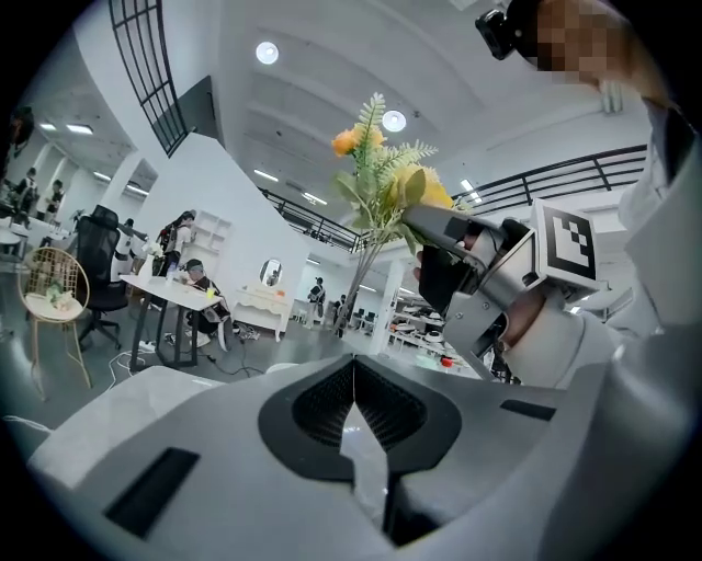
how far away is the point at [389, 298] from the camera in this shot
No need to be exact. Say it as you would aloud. Twelve feet.
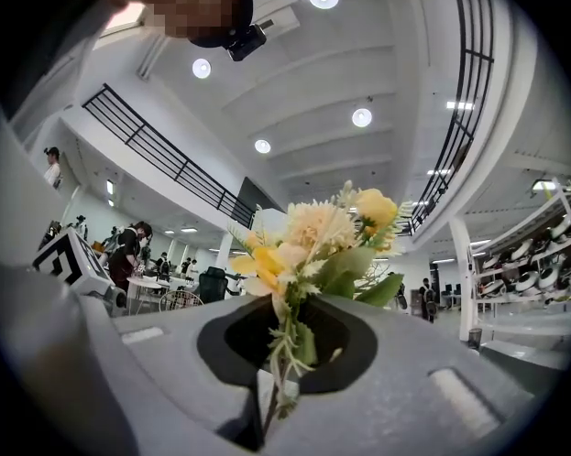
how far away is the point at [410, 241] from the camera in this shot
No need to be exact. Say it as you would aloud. Thirteen feet.
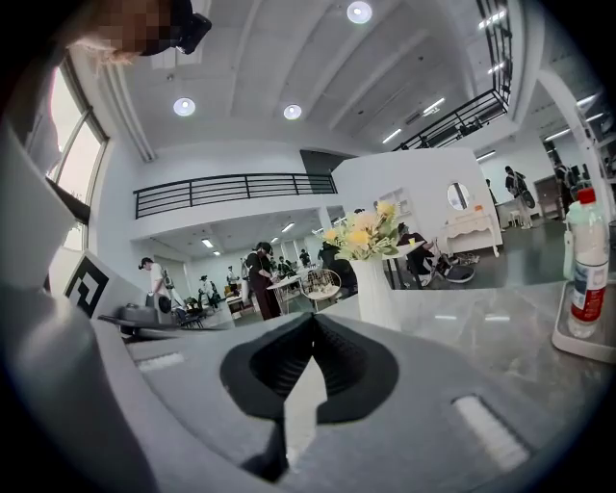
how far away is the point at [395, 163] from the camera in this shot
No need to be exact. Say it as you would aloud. Ten feet.
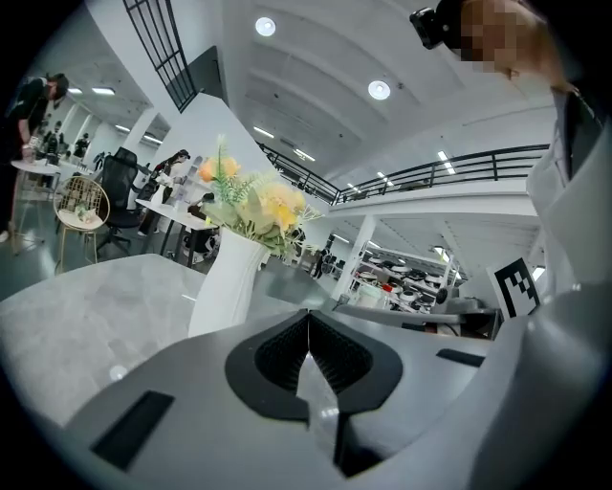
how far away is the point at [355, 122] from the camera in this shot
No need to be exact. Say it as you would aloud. Fifteen feet.
